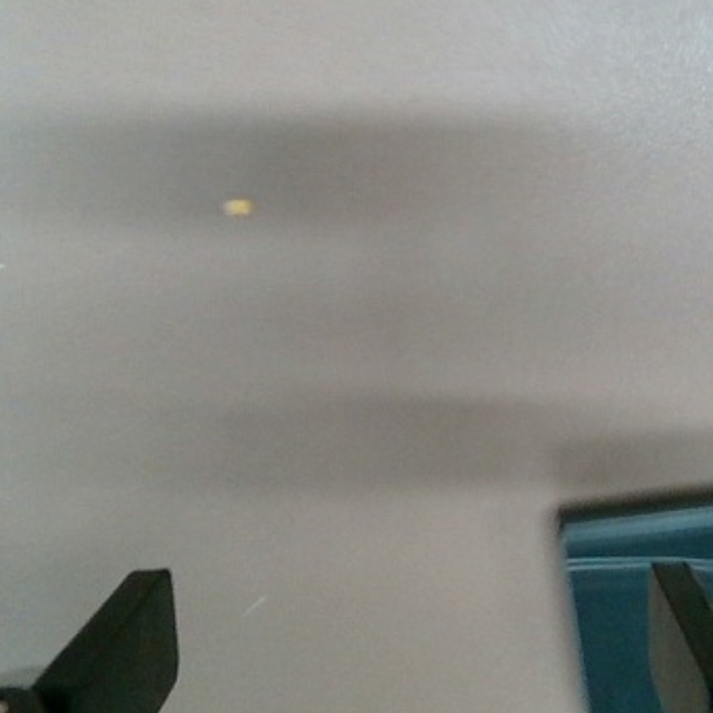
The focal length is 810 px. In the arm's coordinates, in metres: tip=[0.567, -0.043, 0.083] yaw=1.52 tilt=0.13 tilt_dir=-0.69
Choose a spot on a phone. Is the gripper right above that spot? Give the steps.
Phone: at (613, 643)
Where the gripper would land: (450, 413)
Error right in the image ≈ 0.053 m
Error up in the image ≈ -0.074 m
Image right, in the arm's axes = (cos(yaw), sin(yaw)) = (cos(1.52), sin(1.52)) = (0.051, 0.999)
Image up, in the arm's axes = (-sin(yaw), cos(yaw)) = (-0.999, 0.051)
Move = error right · image right + error up · image up = 0.053 · (0.051, 0.999) + (-0.074) · (-0.999, 0.051) = (0.077, 0.049) m
New position = tip + move = (0.567, -0.043) + (0.077, 0.049) = (0.644, 0.006) m
Distance to move = √(0.077² + 0.049²) = 0.091 m
Lined up (within 0.02 m)? 0.091 ≥ 0.02, so no
